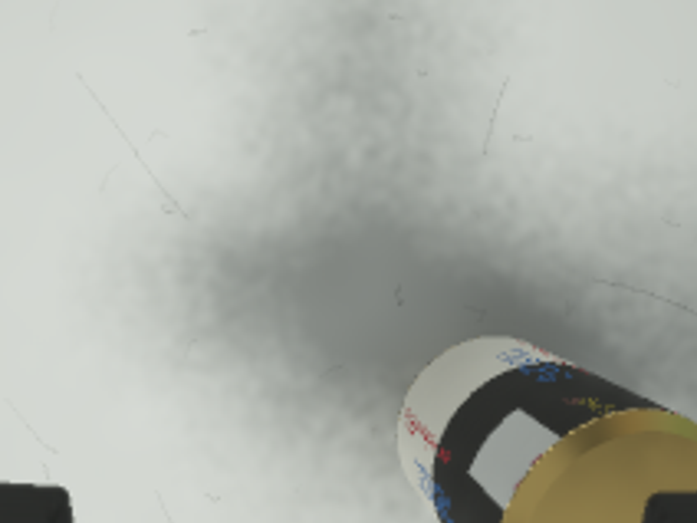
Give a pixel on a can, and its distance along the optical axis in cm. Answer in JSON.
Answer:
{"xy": [553, 491], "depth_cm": 19.6}

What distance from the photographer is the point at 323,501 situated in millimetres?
314

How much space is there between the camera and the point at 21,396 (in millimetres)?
296

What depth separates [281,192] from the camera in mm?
304

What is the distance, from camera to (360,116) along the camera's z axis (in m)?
0.306
